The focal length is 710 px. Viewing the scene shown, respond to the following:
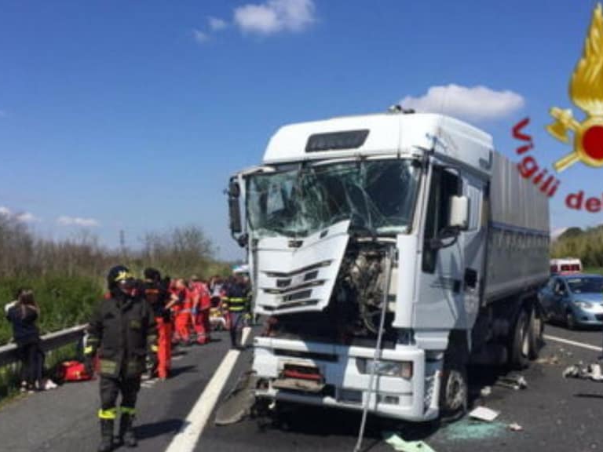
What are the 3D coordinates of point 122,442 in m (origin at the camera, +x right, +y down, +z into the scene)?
(-1.79, 2.16, 7.09)

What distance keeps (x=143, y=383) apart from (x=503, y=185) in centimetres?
607

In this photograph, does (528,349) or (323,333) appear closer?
(323,333)

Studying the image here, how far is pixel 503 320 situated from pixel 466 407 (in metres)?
2.54

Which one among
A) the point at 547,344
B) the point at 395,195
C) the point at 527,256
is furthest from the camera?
the point at 547,344

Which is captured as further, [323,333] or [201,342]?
[201,342]

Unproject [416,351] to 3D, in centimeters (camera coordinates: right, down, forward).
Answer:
(111, 120, 681)

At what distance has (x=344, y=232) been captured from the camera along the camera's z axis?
687cm

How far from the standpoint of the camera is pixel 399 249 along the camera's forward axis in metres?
6.84

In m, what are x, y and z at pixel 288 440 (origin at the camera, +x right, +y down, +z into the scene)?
(-0.13, 2.16, 7.13)

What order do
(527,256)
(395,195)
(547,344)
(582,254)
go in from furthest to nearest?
(582,254), (547,344), (527,256), (395,195)

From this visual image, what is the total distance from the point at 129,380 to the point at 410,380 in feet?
9.19

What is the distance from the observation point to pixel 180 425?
307 inches

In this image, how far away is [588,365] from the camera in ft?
39.8

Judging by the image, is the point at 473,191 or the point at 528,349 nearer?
the point at 473,191

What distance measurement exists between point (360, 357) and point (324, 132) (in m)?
2.52

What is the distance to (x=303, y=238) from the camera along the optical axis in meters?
7.45

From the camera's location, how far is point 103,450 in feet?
22.1

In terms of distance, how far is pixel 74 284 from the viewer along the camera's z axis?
2047 cm

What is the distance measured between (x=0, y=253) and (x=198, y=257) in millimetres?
17041

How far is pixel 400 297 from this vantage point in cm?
678

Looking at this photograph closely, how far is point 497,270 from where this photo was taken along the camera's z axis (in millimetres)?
9442

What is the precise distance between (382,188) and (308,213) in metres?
0.86
